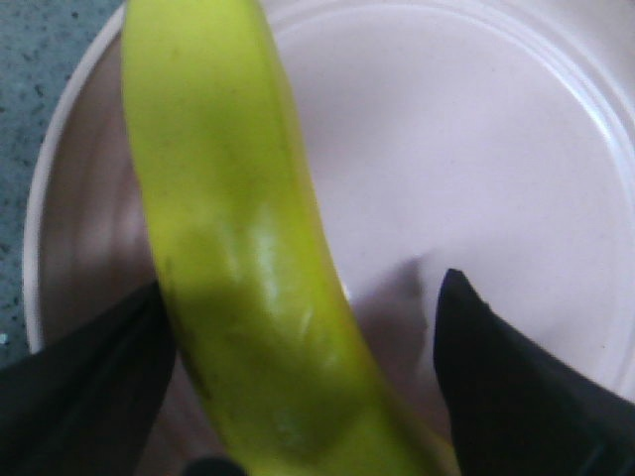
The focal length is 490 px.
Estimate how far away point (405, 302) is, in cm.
14.4
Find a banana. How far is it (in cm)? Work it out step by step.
Pixel: (299, 402)
Edges: (163, 293), (320, 225)
Size in pixels = sqrt((320 - 163)**2 + (293 - 225)**2) = 171 px
Physical size ~ 3.4 cm
Depth = focal length * physical size / size in pixels = 490 * 3.4 / 171 = 9.7 cm
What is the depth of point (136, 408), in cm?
9.9
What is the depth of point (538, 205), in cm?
15.4
